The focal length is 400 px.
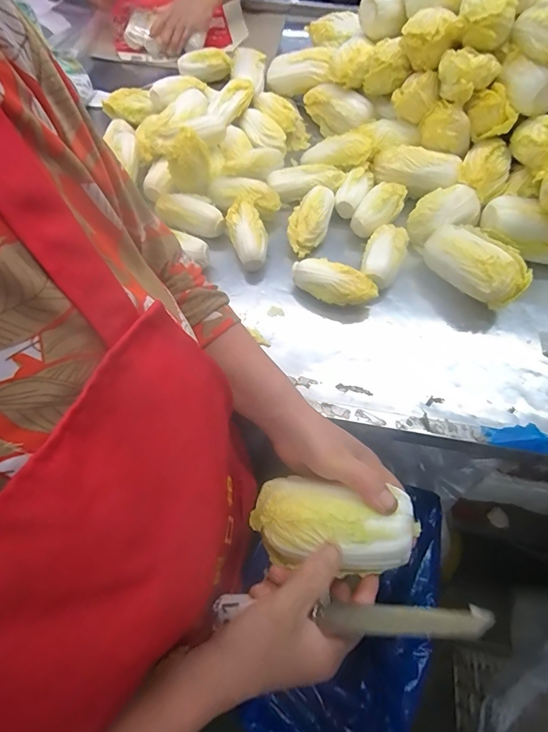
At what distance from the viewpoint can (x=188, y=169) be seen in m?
0.591

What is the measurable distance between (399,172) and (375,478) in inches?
20.50

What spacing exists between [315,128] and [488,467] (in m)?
0.756

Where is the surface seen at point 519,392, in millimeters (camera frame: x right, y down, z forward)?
(309, 34, 505)

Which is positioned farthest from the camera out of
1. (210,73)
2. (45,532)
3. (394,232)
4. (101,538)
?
(210,73)

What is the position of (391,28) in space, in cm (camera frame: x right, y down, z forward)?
(19.6, -56.5, 67.4)

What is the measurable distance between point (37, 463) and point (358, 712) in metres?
0.578

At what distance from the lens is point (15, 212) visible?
163mm

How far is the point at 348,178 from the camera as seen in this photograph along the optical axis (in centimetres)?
62.9

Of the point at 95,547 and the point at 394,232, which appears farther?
the point at 394,232

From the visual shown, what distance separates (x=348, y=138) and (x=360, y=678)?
803 mm

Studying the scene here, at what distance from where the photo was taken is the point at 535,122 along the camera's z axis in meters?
0.576

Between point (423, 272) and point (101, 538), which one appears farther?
point (423, 272)

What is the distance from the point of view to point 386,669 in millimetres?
562

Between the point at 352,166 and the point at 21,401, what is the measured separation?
62.3 cm

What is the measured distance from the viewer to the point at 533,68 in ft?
1.875

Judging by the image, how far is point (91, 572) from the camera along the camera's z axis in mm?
180

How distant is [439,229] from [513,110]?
0.217 m

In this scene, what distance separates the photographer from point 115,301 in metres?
0.197

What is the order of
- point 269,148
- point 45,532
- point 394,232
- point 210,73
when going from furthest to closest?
point 210,73 > point 269,148 > point 394,232 > point 45,532

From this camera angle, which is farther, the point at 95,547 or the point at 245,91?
the point at 245,91

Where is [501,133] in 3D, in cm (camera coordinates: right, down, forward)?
(35.3, -36.0, 62.3)

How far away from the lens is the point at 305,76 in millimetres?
738
